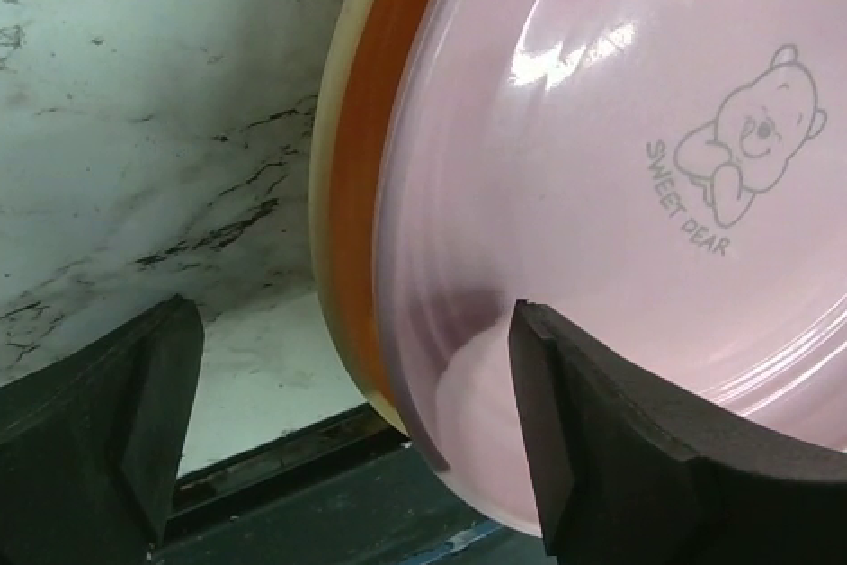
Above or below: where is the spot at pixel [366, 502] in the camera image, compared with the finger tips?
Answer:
below
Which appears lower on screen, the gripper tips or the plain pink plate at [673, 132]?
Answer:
the gripper tips
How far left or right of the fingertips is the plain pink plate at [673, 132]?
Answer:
right 6.7 cm
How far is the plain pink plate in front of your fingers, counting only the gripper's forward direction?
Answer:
2.9 cm
